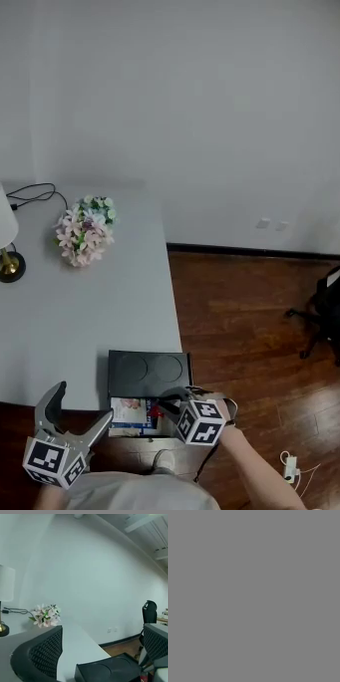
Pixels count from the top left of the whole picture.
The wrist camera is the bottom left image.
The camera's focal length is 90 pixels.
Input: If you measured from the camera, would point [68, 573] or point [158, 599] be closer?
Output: point [68, 573]
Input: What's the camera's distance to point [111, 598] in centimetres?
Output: 153
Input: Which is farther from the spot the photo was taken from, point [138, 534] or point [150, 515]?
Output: point [138, 534]
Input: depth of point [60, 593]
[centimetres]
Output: 121
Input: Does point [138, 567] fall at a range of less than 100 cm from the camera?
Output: Nope.
